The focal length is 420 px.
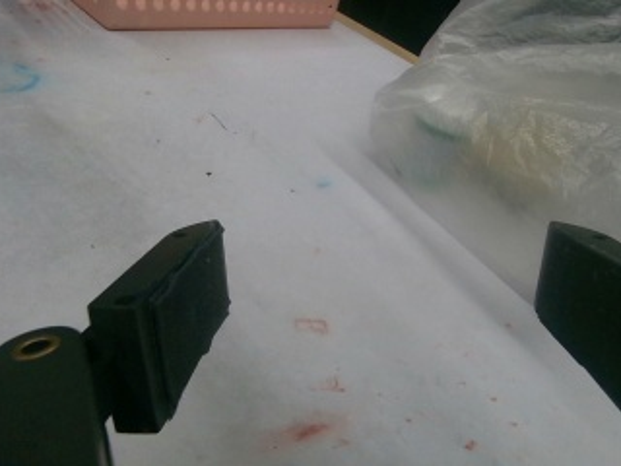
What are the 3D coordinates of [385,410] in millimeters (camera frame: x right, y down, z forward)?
(28, 66, 155)

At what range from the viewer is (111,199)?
0.21 m

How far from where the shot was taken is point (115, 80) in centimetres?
29.7

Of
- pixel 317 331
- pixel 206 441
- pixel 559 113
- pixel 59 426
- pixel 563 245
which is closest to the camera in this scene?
pixel 59 426

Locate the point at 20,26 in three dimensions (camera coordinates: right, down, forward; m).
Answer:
(-0.209, -0.150, 0.324)

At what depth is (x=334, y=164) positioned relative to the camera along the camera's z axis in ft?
0.91

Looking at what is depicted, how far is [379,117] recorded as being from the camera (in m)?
0.28

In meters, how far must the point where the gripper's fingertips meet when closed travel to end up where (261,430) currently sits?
0.07

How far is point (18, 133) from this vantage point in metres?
0.23

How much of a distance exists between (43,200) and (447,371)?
7.60 inches

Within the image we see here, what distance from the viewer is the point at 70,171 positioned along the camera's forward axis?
21.8 cm

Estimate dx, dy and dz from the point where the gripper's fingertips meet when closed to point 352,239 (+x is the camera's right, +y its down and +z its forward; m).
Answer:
(0.004, -0.003, 0.114)

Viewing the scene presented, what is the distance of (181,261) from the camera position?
0.267ft

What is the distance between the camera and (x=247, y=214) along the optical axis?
0.22 meters

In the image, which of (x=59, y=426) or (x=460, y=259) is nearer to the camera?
(x=59, y=426)

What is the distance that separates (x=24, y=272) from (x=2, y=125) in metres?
0.11

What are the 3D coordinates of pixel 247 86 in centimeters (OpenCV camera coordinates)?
(-4.9, -11.5, 33.7)

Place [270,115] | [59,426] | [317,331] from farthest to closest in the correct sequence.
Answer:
[270,115] → [317,331] → [59,426]

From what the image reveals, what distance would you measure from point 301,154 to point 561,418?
20.3 centimetres

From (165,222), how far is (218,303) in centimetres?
11.9

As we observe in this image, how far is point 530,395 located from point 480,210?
0.10 m

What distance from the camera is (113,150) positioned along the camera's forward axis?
238 millimetres

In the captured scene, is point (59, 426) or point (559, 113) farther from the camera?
point (559, 113)

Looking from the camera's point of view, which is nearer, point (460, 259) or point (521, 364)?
point (521, 364)

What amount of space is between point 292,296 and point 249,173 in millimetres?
91

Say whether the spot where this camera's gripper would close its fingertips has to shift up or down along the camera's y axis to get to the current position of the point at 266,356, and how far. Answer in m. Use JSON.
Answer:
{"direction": "down", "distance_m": 0.041}

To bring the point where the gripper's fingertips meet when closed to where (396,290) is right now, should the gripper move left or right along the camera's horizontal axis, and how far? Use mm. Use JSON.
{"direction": "right", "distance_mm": 23}
